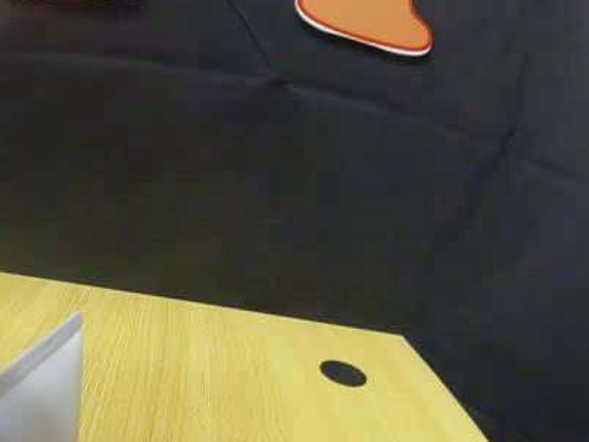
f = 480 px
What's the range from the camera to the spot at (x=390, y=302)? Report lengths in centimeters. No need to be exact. 60cm
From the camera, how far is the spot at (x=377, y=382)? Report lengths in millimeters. 478mm
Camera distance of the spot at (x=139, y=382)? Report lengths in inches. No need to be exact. 14in
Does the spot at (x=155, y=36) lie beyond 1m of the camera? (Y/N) N
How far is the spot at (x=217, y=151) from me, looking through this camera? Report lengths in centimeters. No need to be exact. 49cm
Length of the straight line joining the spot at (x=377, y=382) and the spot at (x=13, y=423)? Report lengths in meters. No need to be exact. 0.44m
